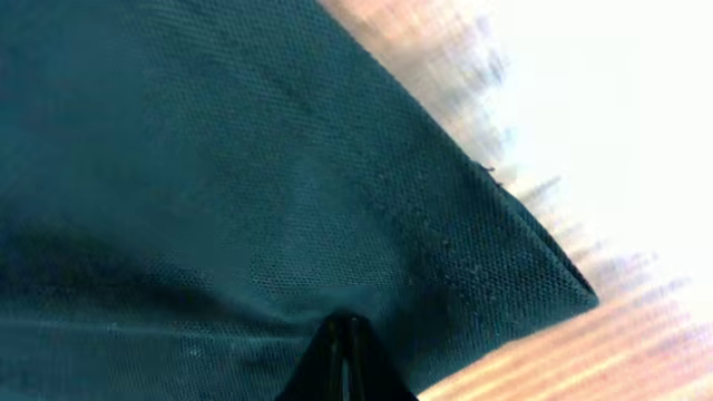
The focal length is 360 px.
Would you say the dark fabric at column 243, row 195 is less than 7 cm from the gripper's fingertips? yes
